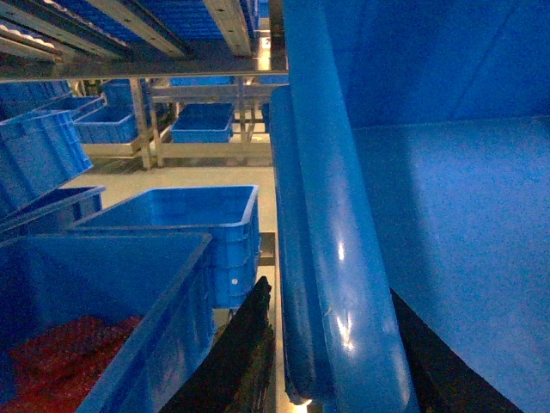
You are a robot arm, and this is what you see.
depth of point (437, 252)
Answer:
Around 24.4 cm.
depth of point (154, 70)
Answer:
Around 79.4 cm.
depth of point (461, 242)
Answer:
Around 24.8 cm.
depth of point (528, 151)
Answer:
Around 28.3 cm.
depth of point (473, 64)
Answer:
Around 23.7 cm.
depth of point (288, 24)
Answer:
Around 11.3 cm.
